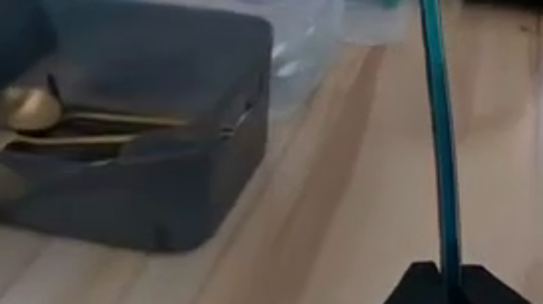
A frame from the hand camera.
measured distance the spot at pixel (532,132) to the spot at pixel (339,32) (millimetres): 176
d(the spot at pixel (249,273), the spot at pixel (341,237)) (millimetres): 55
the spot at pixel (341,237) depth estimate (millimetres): 358
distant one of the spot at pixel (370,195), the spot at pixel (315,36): spot at pixel (315,36)
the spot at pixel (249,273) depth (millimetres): 341
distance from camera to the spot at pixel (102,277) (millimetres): 347
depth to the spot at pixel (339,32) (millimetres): 523
